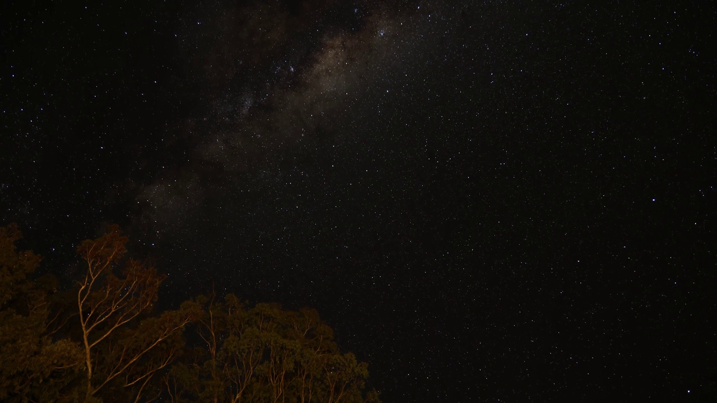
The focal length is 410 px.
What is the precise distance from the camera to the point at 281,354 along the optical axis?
13.3 metres

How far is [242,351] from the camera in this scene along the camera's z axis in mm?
13125

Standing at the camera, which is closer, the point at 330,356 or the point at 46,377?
the point at 46,377

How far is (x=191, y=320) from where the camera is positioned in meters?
11.8

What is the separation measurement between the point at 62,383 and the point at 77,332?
218 inches

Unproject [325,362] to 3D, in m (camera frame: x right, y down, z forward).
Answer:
(-1.08, 5.22, 13.39)

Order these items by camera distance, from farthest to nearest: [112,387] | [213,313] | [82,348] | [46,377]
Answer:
[213,313] → [112,387] → [82,348] → [46,377]

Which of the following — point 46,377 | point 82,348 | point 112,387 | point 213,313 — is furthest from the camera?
point 213,313

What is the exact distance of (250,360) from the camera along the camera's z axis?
1320cm

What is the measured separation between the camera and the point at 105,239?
35.3ft

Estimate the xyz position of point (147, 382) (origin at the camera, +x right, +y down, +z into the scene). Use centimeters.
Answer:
(-683, 586, 1341)

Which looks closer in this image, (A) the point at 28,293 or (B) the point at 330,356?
(A) the point at 28,293

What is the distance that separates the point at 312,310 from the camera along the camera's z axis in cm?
1446

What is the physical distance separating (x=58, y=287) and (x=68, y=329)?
4.39 ft

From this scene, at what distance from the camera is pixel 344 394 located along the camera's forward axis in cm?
1345

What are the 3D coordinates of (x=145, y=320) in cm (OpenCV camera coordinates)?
(-614, 344, 1197)

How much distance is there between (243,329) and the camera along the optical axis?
44.3 ft

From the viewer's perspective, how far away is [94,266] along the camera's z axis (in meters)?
10.8

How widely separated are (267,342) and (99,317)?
15.7 ft

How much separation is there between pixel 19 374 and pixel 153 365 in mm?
5519

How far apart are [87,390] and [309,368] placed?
6.11m

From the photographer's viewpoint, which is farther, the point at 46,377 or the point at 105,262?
the point at 105,262

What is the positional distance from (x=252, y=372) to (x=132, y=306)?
4.26 metres
